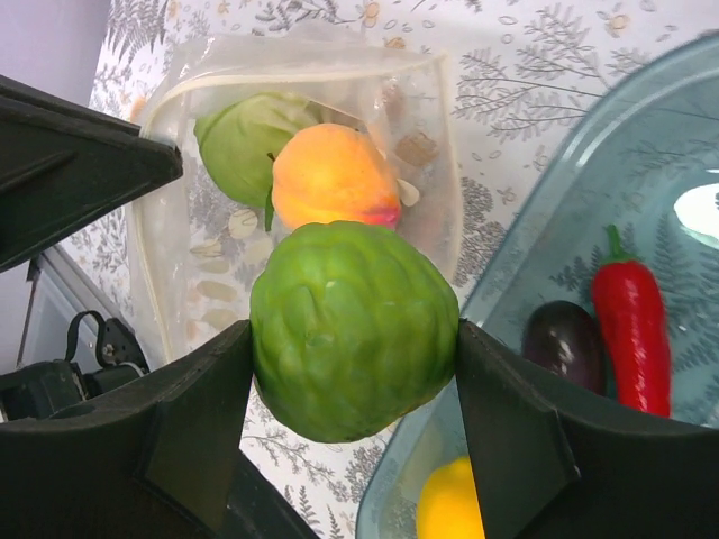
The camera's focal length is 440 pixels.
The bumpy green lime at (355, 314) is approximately 62 mm in width.
